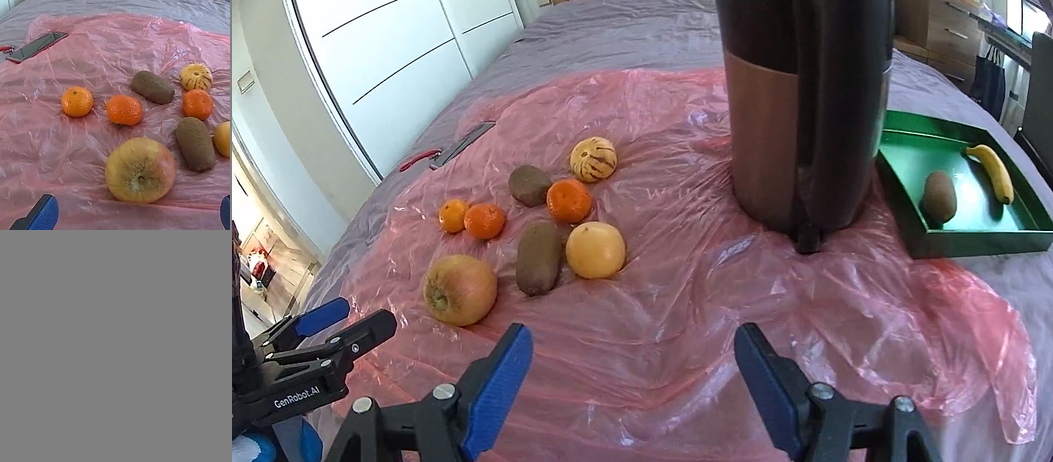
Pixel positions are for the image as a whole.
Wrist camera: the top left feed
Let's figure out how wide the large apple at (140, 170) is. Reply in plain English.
The large apple at (140, 170): about 0.069 meters.
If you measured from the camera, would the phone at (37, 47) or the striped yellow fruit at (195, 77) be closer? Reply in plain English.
The striped yellow fruit is closest.
